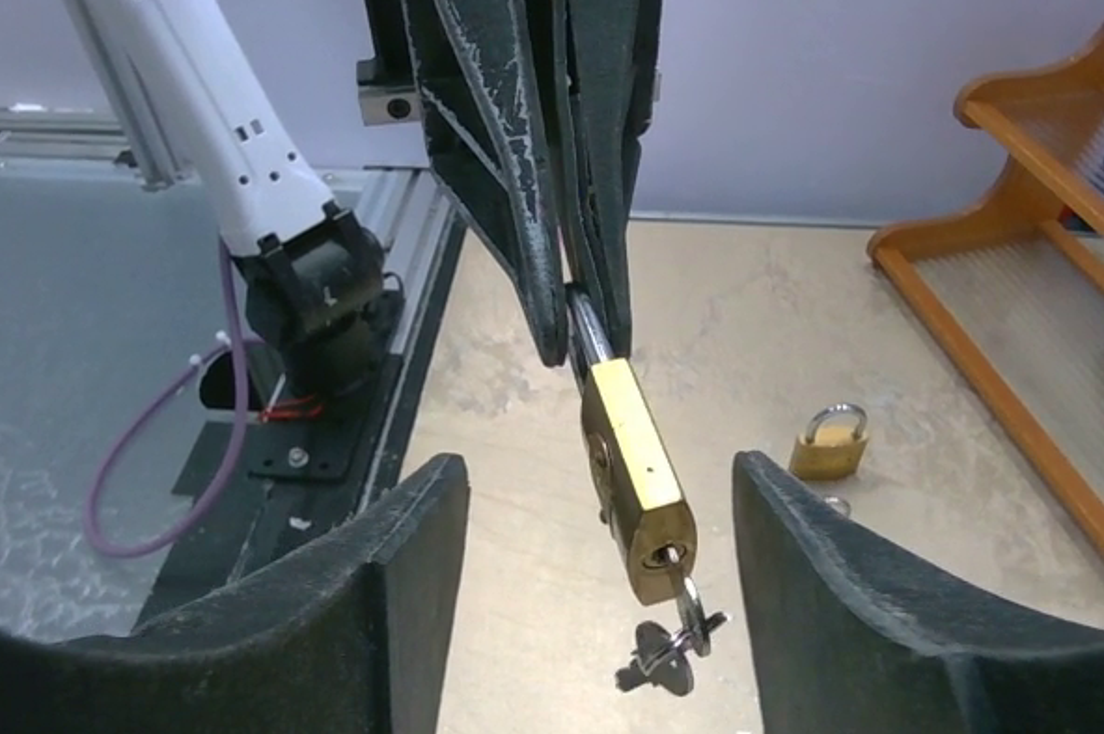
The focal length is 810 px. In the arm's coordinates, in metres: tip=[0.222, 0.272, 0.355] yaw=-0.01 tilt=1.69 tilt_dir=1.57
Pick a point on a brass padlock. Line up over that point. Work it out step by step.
Brass padlock: at (832, 444)
Where the gripper would land: (599, 464)
Error right in the image ≈ 0.149 m
Error up in the image ≈ 0.264 m
Image right, in the arm's axes = (cos(yaw), sin(yaw)) = (cos(-0.01), sin(-0.01)) = (1.000, -0.010)
Image up, in the arm's axes = (-sin(yaw), cos(yaw)) = (0.010, 1.000)
Move = error right × image right + error up × image up = 0.149 × (1.000, -0.010) + 0.264 × (0.010, 1.000) = (0.152, 0.263) m
Goal = tip + move = (0.222, 0.272) + (0.152, 0.263) = (0.374, 0.535) m
Distance to move = √(0.152² + 0.263²) = 0.304 m
Lined up already (within 0.02 m)? 0.304 ≥ 0.02, so no
